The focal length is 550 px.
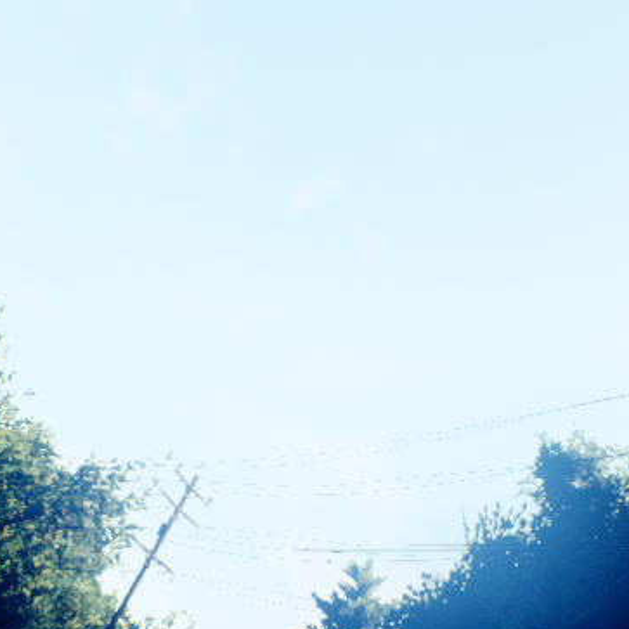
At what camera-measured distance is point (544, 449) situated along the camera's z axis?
35.7 metres

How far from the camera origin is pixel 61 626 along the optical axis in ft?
158

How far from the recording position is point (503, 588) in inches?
1000

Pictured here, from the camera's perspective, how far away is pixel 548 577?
22301mm

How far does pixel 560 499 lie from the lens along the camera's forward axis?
31.9m

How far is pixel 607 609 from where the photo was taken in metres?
22.3

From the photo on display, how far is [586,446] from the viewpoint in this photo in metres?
35.4
